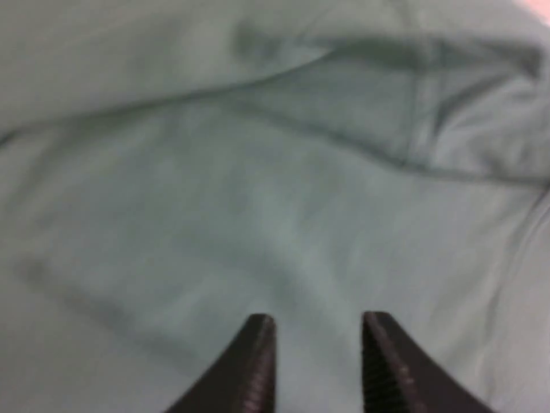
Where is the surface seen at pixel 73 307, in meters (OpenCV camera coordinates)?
(-0.091, 0.045, 0.240)

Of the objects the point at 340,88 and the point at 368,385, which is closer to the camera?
the point at 368,385

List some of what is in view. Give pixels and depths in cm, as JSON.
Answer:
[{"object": "green fabric", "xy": [246, 218], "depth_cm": 24.5}]

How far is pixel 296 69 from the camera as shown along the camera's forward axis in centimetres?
26.3

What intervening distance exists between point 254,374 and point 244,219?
6.29 inches

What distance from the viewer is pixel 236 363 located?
0.298 ft

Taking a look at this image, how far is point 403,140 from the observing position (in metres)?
0.250

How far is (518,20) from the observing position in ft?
0.861

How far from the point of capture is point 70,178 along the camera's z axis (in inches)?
10.01

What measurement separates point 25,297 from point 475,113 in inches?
8.99

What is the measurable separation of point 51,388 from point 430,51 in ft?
0.779

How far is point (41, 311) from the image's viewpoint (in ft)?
0.788

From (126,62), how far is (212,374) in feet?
0.706

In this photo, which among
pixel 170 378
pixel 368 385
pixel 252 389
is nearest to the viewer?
pixel 252 389

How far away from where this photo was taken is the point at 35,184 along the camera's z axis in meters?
0.254

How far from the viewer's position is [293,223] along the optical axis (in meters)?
0.243

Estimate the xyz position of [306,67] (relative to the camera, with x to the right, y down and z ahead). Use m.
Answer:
(0.016, -0.070, 0.263)

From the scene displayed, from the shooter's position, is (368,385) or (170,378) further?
(170,378)
